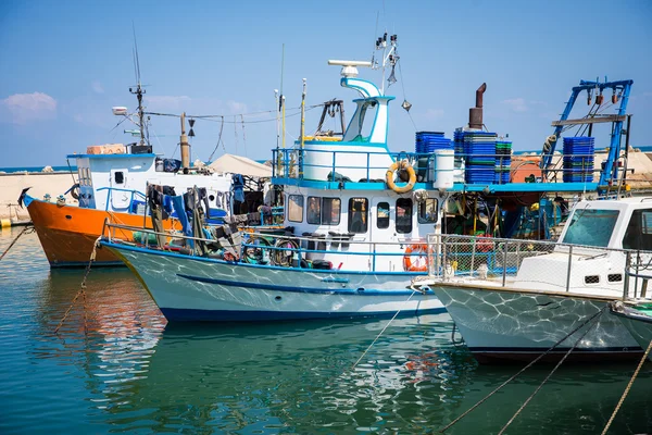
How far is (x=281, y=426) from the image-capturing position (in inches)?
352

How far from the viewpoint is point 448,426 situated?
881 centimetres

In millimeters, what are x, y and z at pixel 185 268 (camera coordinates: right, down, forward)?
(-2982, 1071, 13109)

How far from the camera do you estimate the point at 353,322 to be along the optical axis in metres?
14.0

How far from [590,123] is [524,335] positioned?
7930 millimetres

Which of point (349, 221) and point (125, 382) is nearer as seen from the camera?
point (125, 382)

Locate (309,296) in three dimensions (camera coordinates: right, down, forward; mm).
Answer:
(-376, 1757, 13797)

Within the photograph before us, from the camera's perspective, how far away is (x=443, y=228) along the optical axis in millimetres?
15953

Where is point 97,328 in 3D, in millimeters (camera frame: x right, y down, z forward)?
(-5183, 2524, 14016)

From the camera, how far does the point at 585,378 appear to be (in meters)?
10.4

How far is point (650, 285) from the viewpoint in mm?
10398

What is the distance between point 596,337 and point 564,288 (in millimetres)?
1064

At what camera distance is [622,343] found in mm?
10703

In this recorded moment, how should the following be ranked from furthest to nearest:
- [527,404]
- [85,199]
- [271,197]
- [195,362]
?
[85,199]
[271,197]
[195,362]
[527,404]

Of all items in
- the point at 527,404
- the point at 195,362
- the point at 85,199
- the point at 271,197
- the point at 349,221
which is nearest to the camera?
the point at 527,404

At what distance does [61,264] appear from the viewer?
74.8 ft

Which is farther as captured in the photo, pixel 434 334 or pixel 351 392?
pixel 434 334

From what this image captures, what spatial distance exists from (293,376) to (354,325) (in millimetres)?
3192

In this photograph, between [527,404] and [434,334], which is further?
[434,334]

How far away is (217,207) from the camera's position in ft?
85.3

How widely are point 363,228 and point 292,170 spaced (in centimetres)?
291

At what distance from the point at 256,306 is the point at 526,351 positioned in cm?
581

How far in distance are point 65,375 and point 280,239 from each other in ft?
18.3
